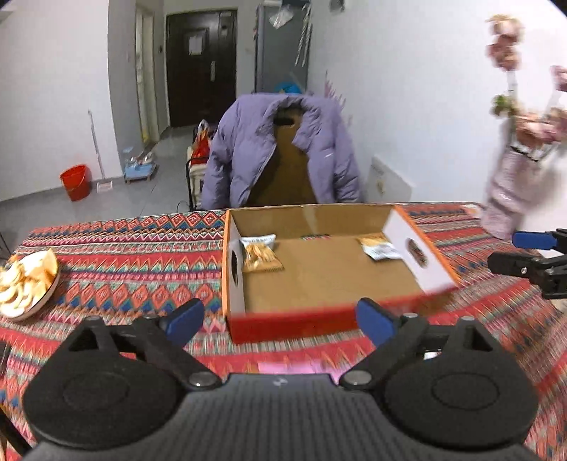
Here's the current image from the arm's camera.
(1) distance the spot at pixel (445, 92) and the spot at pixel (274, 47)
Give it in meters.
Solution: I get 2.133 m.
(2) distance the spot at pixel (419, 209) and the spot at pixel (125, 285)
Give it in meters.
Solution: I get 0.678 m.
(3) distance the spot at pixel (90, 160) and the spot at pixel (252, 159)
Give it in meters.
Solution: I get 2.154 m.
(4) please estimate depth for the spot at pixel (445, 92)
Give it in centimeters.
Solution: Maybe 79.1 cm.
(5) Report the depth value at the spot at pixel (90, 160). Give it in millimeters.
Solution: Somewhere near 2114 mm.
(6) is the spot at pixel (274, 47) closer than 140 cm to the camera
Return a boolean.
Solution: false
